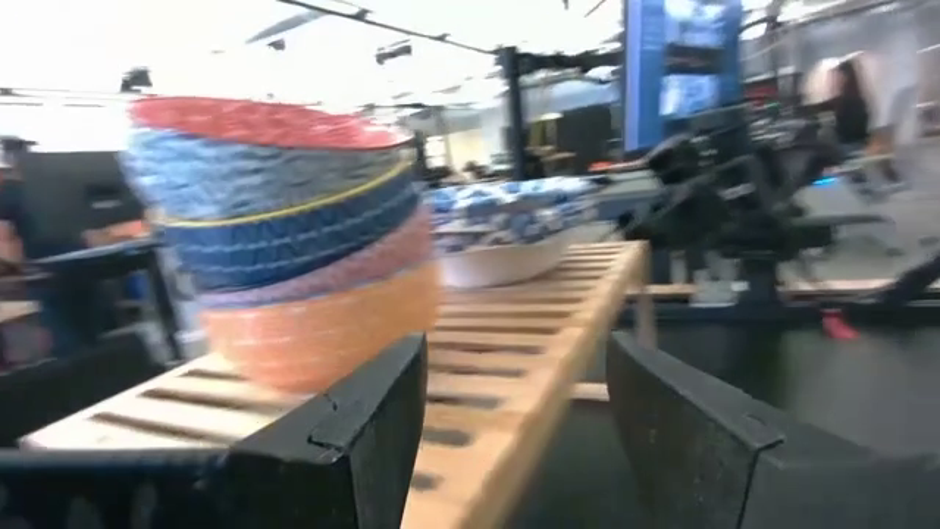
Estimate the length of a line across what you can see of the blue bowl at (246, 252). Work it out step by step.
Physical span ≈ 10.0 cm
Opposite edges: (180, 258), (413, 212)
Apparent span = √((413 − 180)² + (258 − 212)²) = 237 px
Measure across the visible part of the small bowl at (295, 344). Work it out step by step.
Physical span ≈ 9.9 cm
Opposite edges: (226, 358), (434, 314)
Apparent span = √((434 − 226)² + (358 − 314)²) = 213 px
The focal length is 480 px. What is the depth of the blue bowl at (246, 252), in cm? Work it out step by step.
Depth = focal length × physical span ÷ apparent span = 480 × 10.0 ÷ 237 = 20.3 cm
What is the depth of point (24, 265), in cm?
240.1
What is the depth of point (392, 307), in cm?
20.7
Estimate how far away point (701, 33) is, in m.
1.017
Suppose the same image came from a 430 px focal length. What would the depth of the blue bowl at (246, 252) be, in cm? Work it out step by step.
Depth = focal length × physical span ÷ apparent span = 430 × 10.0 ÷ 237 = 18.1 cm
